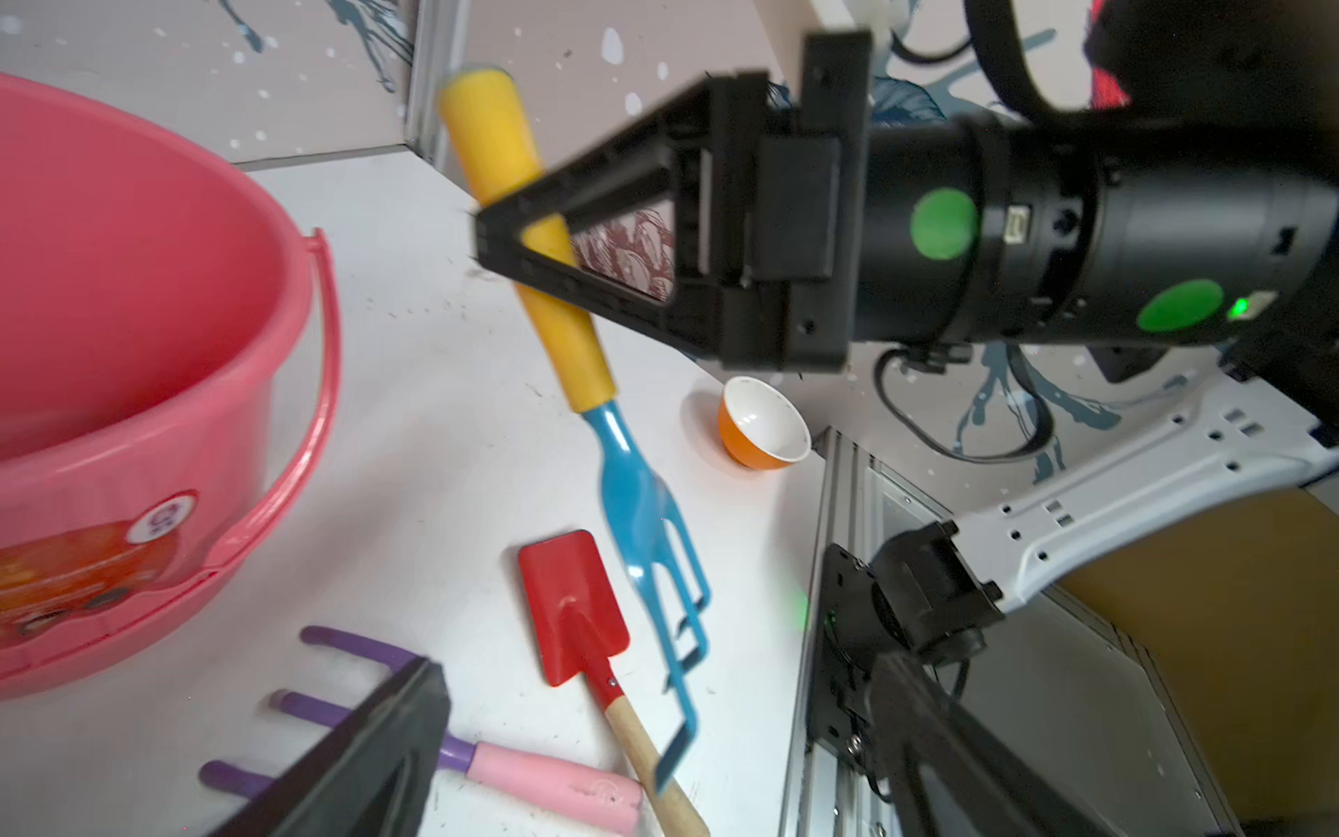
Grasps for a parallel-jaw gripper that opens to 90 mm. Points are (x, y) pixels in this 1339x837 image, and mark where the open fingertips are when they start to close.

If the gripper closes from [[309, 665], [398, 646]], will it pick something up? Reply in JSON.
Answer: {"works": false, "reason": "slips"}

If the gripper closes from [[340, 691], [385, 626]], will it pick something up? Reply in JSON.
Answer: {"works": true}

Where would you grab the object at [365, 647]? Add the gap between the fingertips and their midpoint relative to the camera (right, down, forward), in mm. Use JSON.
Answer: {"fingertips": [[334, 681], [370, 626]], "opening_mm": 30, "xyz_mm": [-178, 132, 271]}

